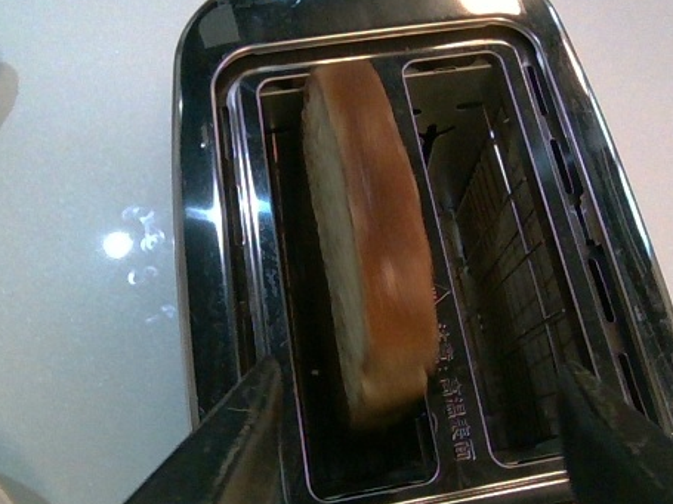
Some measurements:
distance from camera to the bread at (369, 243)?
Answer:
6 in
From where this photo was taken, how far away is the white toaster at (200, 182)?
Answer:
8 in
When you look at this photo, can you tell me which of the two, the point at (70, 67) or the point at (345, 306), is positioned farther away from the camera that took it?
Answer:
the point at (70, 67)
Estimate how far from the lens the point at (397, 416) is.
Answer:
7 in
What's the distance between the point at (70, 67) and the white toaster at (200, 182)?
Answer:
13 in
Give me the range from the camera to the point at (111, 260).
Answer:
16 in
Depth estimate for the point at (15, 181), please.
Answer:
16 in
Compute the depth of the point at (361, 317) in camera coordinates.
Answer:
6 in
